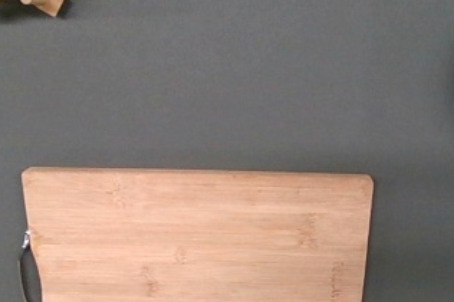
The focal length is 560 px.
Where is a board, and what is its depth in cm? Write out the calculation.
Pixel: (200, 279)
Edge pixels: (39, 275), (363, 283)
Span in pixels = sqrt((363 - 39)^2 + (283 - 275)^2) = 324 px
Physical span: about 32.4 cm
Depth = focal length * physical span / span in pixels = 560 * 32.4 / 324 = 56.0 cm
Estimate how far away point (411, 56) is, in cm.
48.4
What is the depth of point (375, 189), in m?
0.528
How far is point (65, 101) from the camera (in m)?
0.510
